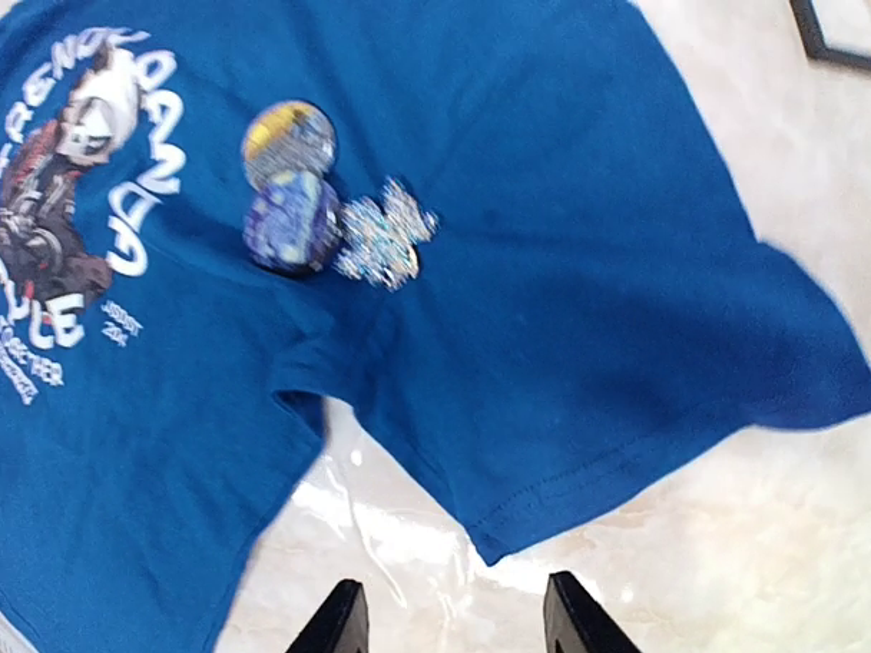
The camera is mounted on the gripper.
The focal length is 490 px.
Q: how far are the fingertips from the brooch at pixel (386, 236)?
The brooch at pixel (386, 236) is 13.4 cm away.
